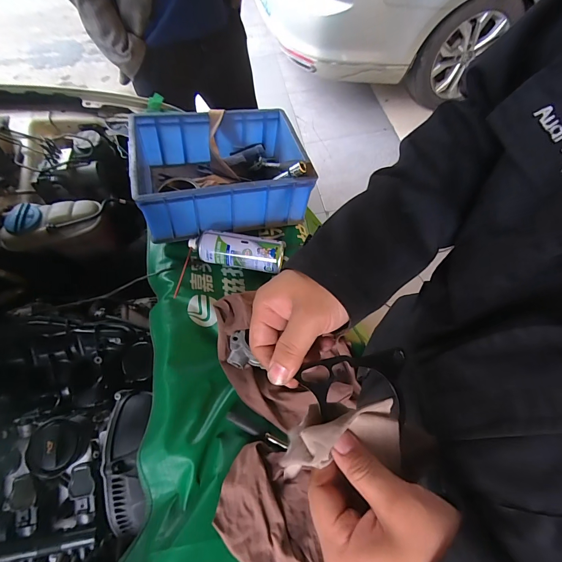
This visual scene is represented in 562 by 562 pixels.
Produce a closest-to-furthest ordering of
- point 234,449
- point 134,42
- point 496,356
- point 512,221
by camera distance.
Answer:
point 496,356
point 512,221
point 234,449
point 134,42

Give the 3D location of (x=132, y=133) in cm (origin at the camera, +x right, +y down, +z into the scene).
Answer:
(-28.9, -28.7, 64.1)

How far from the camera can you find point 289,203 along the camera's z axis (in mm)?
674

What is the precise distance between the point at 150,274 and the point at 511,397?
0.600 m

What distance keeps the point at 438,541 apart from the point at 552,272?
0.543 feet

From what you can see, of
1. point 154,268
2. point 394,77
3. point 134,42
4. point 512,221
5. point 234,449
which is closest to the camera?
point 512,221

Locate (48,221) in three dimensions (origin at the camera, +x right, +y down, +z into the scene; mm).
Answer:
(-502, -129, 711)

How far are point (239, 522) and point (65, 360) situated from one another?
0.433 meters

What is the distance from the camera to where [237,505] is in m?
0.437

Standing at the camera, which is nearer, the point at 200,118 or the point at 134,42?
the point at 200,118

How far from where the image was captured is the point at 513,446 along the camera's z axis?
0.624 ft

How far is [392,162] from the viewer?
1.922 meters

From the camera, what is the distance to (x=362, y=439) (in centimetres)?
23.9

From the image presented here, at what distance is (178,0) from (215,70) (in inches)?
9.82

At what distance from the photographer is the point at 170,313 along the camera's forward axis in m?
0.585

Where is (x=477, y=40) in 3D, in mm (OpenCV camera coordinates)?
(939, -1152, 1574)

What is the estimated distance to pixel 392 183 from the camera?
288 millimetres

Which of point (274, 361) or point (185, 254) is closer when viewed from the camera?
point (274, 361)

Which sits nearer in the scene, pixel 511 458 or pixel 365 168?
pixel 511 458

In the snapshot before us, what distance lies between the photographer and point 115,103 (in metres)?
0.873

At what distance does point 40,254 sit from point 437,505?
35.62 inches

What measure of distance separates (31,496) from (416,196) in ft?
2.180

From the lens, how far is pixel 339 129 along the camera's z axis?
1883mm
